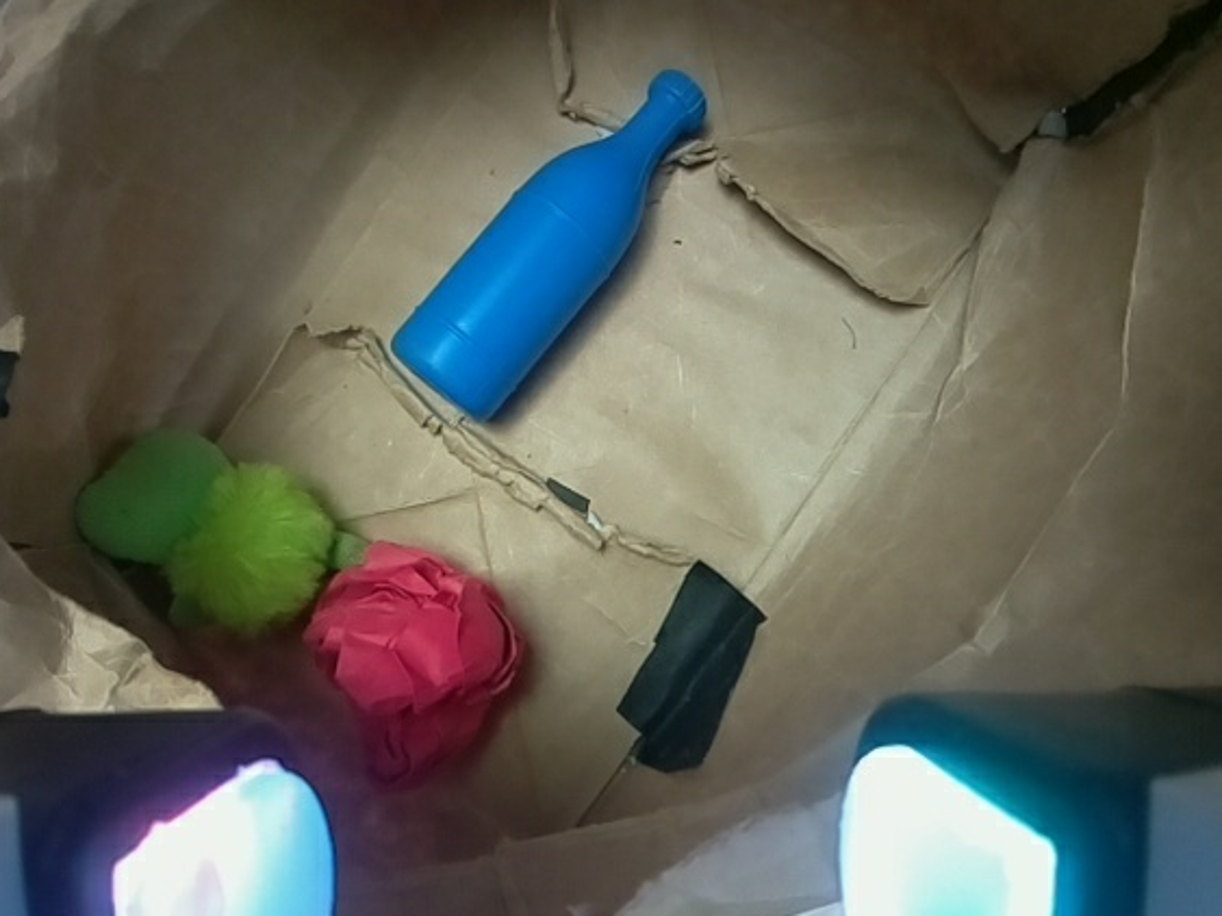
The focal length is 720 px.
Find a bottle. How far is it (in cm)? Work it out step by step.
Position in the image: (539, 248)
Edges: (433, 388), (692, 81)
Span in the image = sqrt((692 - 433)^2 + (388 - 81)^2) = 402 px
Actual span ≈ 11.0 cm
Distance from the camera = focal length * actual span / span in the image = 720 * 11.0 / 402 = 19.7 cm
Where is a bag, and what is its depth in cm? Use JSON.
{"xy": [1118, 367], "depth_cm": 13.7}
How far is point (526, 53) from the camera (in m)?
0.211
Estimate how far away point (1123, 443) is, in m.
0.130
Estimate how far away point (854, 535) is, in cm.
19.3
